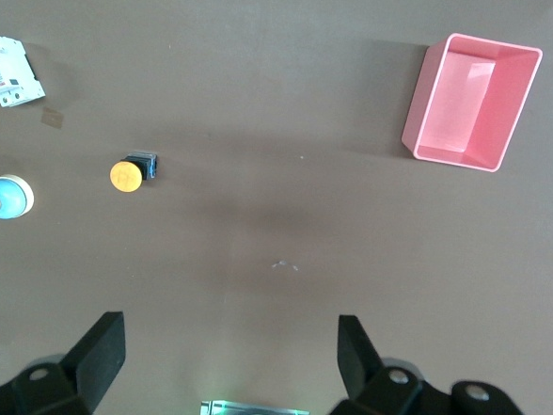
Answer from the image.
### Please say whether the yellow button at <126, 175> lies to the right of the robot's hand.
no

### you need to point at the yellow button at <126, 175> - up or down in your camera picture?
up

### How far is it, along the gripper's heading, from the fingertips to the yellow button at <126, 175>?
29.5 cm

